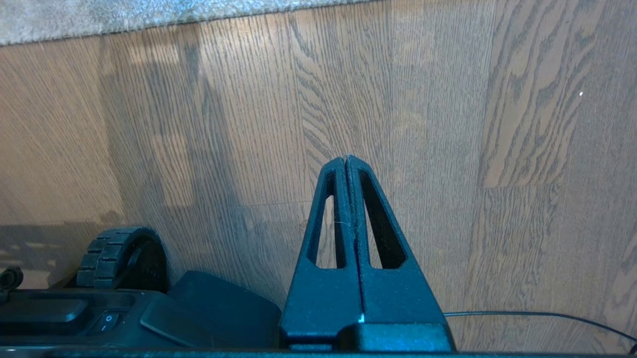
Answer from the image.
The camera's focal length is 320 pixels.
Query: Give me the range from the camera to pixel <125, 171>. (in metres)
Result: roughly 0.504 metres
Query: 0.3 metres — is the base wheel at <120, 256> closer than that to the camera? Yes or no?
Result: no
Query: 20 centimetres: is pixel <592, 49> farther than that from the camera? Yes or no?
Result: yes
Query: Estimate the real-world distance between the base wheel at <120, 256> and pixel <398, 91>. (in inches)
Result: roughly 17.6 inches
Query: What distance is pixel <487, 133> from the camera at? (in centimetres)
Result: roughly 44.6 centimetres
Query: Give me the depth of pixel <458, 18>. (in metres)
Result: roughly 0.390 metres
